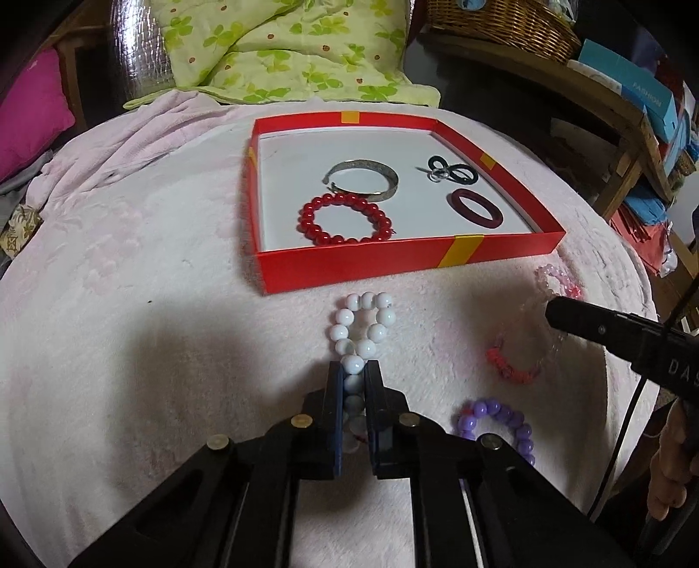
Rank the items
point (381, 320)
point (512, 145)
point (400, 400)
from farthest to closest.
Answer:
point (512, 145)
point (381, 320)
point (400, 400)

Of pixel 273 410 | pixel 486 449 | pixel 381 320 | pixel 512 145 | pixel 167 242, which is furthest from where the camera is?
pixel 512 145

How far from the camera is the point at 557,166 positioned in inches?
22.84

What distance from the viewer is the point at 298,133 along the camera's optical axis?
29.3 cm

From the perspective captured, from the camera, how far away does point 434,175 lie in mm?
249

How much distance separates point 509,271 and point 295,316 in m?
0.165

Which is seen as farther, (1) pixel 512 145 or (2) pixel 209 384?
(1) pixel 512 145

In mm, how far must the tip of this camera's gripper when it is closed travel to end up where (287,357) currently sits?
33

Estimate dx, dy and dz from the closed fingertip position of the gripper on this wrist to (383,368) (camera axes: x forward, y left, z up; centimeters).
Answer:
(0.4, -1.8, -0.1)

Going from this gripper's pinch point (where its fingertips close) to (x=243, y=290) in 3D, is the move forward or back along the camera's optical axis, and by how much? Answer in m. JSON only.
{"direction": "forward", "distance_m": 0.028}

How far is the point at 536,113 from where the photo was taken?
1.893 feet

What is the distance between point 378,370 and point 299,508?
7.5cm

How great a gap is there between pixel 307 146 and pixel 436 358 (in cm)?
26.1

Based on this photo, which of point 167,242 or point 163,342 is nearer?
point 163,342

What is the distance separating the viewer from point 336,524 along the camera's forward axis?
0.290 feet

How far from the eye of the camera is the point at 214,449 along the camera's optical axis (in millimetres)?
62

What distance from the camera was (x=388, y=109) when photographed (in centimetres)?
45.0

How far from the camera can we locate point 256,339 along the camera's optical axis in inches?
5.50

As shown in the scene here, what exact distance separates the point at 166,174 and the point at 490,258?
36.1 cm

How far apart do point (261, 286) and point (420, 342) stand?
0.330ft

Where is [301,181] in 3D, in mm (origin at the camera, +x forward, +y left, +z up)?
(219, 42, 105)

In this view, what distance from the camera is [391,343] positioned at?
0.143 meters

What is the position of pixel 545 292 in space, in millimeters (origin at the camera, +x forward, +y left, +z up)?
(177, -160, 6)

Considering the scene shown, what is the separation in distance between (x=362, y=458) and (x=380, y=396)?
0.134 ft

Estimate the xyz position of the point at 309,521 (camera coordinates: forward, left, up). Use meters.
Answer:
(0.089, 0.017, -0.098)

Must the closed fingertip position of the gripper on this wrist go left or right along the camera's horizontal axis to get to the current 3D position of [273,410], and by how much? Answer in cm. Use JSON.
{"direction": "left", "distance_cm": 3.6}
